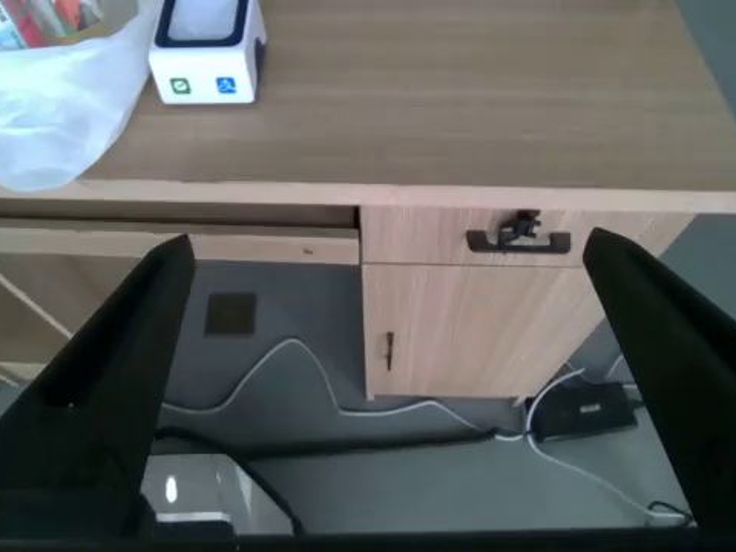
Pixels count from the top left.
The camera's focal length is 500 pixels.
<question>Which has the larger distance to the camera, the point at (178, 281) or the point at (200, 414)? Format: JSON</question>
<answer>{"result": "point at (200, 414)"}</answer>
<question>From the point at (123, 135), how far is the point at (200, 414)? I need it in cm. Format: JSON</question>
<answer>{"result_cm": 64.8}</answer>
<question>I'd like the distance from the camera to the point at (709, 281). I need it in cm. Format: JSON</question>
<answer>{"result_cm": 118.1}</answer>
